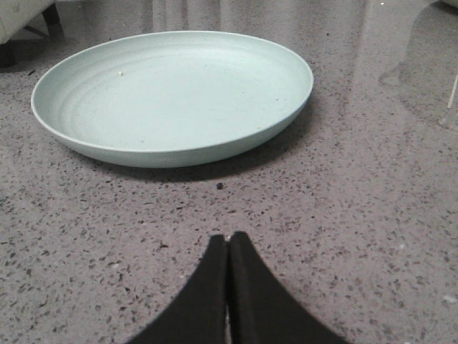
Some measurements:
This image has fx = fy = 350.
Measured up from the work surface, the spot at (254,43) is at 0.026 m.
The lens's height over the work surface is 0.134 m.
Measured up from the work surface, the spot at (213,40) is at 0.023 m.
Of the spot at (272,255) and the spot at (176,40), the spot at (176,40) is higher.
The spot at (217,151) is 0.023 m above the work surface.
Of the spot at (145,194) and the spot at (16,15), the spot at (145,194) is lower.
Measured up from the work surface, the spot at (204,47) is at 0.018 m.
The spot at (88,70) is 0.016 m above the work surface.
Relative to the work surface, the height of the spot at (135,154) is 0.025 m.
